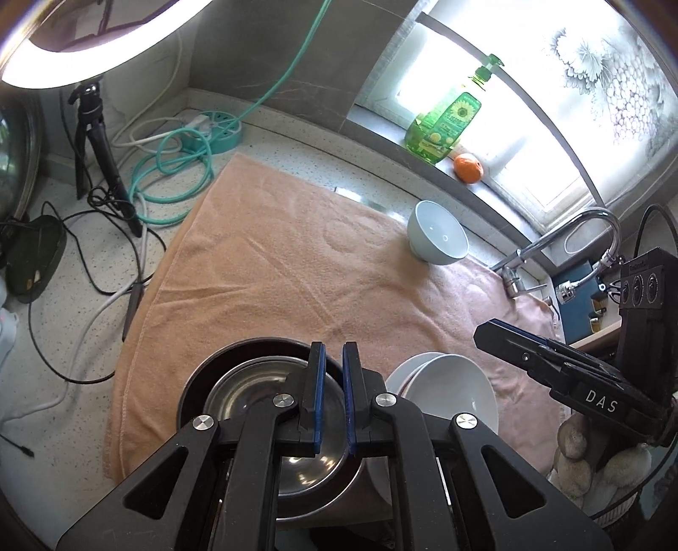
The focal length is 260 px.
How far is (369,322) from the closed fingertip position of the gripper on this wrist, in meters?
0.184

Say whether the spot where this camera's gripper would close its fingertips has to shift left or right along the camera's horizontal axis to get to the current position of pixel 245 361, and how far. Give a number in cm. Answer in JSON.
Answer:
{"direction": "left", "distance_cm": 6.3}

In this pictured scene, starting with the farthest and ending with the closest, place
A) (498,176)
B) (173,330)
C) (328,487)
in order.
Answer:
(498,176) → (173,330) → (328,487)

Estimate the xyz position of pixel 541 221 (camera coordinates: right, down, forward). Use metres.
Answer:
(0.711, -0.208, 0.666)

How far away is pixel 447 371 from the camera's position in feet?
0.901

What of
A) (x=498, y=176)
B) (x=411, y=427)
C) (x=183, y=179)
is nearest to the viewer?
(x=411, y=427)

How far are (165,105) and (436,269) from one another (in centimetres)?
59.3

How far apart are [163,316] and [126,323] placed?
4.9 cm

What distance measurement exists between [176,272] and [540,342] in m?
0.334

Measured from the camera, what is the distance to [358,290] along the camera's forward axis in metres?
0.321

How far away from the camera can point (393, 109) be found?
498mm

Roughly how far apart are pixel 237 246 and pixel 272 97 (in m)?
0.349

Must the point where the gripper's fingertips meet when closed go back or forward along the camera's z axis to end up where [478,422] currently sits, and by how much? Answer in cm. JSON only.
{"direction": "back", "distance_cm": 6.9}

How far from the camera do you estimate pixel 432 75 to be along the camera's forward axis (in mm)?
420

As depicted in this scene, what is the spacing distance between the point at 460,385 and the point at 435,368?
0.205 ft

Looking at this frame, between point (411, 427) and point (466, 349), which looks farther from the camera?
point (466, 349)

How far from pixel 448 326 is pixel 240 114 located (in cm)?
55.2

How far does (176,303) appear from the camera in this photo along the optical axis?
0.228m

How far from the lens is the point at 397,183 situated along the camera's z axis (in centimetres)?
53.3

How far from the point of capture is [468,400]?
11.08 inches

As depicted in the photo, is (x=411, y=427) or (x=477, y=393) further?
(x=477, y=393)

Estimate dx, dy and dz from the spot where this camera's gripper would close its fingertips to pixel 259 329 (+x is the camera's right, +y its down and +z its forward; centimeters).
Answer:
(-7.6, 1.4, 12.5)

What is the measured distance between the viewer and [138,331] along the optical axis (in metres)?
0.198

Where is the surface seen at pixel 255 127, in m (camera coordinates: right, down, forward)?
(-0.163, -0.318, 0.454)

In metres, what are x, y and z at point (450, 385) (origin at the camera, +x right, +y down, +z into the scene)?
(0.144, 0.129, 0.282)

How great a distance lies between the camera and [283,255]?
11.93 inches

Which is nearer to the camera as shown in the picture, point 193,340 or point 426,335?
point 193,340
